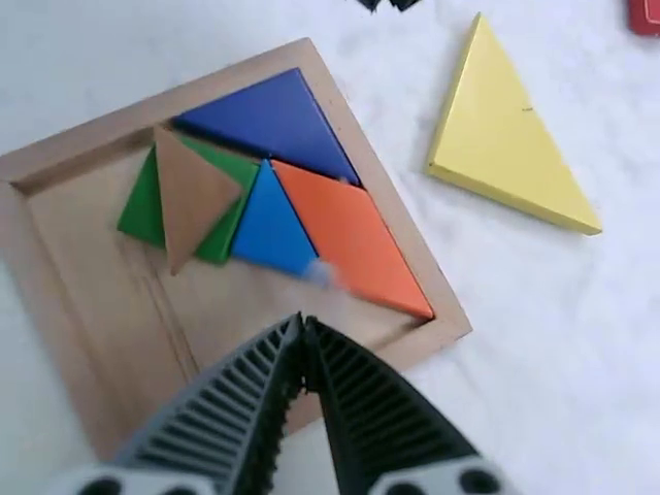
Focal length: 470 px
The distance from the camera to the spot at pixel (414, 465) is 8 cm.
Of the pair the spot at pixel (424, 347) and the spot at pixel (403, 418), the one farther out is the spot at pixel (424, 347).
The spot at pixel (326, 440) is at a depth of 14 cm.
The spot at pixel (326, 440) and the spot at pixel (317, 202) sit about 7 cm from each other.
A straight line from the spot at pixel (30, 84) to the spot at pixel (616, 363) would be 21 cm long.
